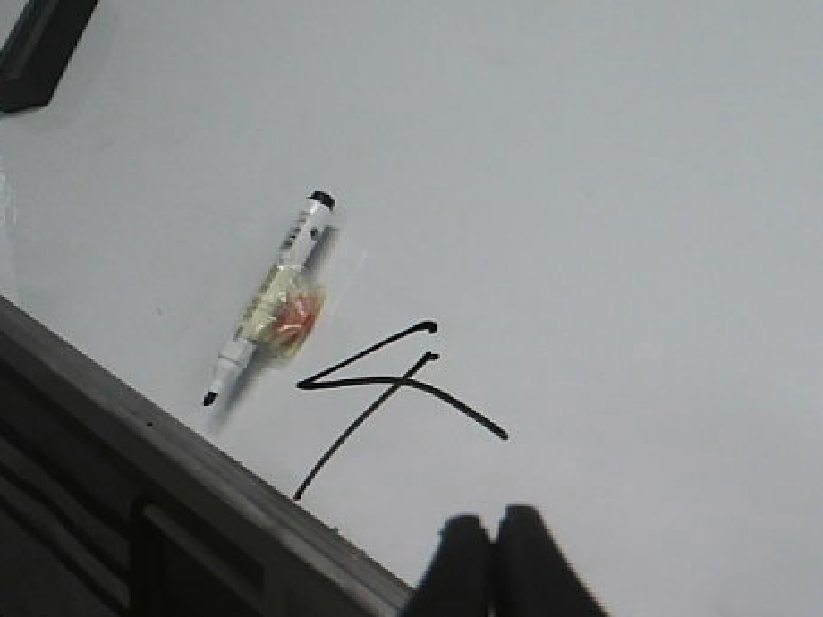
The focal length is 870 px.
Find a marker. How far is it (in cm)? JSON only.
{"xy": [258, 321], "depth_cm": 45.4}
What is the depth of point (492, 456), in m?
0.390
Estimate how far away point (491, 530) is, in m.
0.347
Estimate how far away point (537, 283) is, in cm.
42.6
